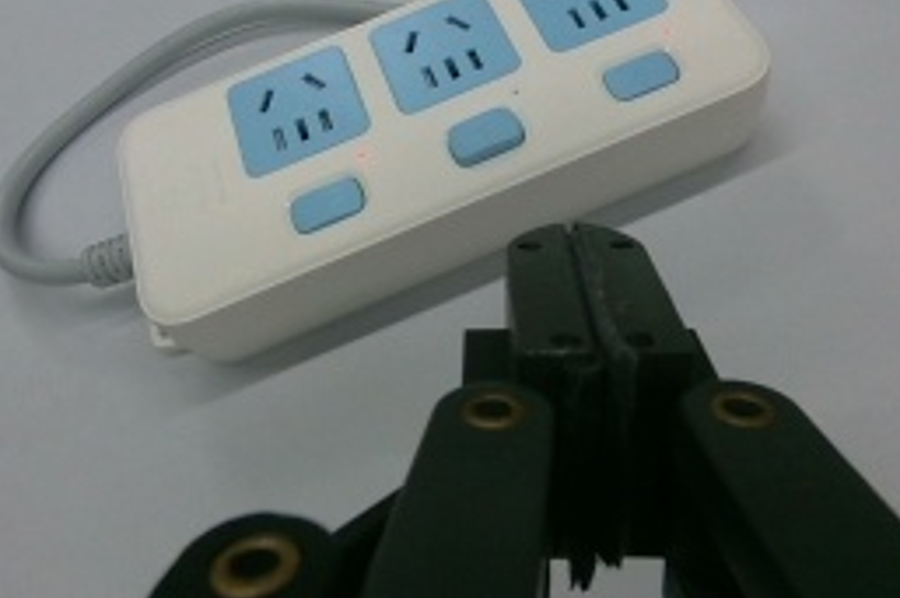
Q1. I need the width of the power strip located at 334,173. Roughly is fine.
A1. Approximately 72mm.

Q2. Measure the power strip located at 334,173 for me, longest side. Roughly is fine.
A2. Estimated 165mm.

